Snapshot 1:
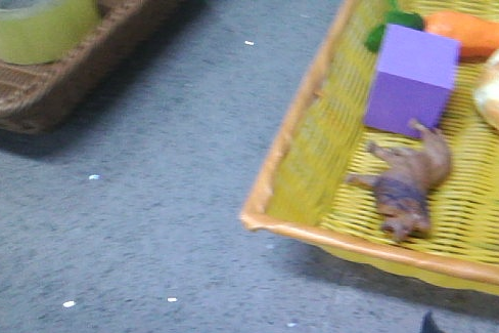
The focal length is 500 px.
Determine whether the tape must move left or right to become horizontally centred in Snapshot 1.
Right.
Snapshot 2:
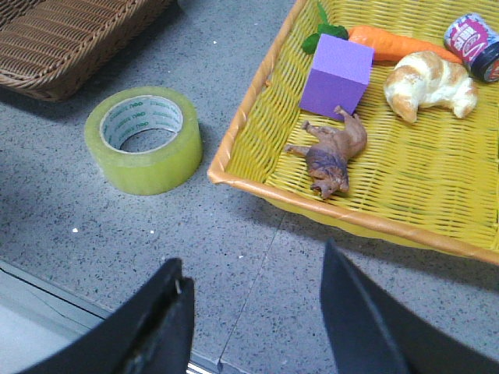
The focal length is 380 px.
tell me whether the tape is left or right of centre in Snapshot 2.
Left.
